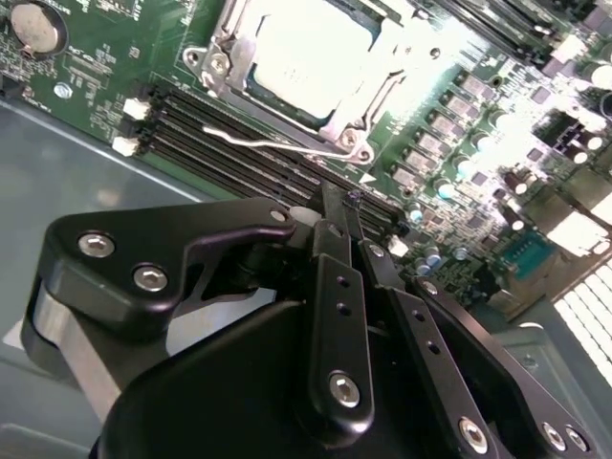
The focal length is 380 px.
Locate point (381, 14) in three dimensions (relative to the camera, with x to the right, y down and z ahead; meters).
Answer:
(0.032, -0.089, 0.157)

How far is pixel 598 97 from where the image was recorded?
0.562ft

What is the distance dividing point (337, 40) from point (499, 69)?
75 millimetres

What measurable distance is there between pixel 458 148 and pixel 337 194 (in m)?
0.079

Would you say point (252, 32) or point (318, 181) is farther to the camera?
point (318, 181)

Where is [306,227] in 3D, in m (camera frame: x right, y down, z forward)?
(0.001, 0.000, 0.122)

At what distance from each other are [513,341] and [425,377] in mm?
134

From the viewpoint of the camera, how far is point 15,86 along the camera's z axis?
0.182 metres

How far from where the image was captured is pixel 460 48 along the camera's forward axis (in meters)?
0.165

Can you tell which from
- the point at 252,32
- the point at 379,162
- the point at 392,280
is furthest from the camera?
the point at 379,162

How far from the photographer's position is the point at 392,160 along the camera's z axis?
7.64 inches

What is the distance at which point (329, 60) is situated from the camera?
164 millimetres

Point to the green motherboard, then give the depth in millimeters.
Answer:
[123,67], 178 millimeters

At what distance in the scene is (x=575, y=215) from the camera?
0.566 ft

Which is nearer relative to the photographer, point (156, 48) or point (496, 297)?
point (156, 48)

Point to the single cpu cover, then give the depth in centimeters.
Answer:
(356, 106), 17.5 centimeters

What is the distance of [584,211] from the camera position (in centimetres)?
17.6

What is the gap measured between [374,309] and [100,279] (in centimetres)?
6.8

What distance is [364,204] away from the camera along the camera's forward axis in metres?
0.204
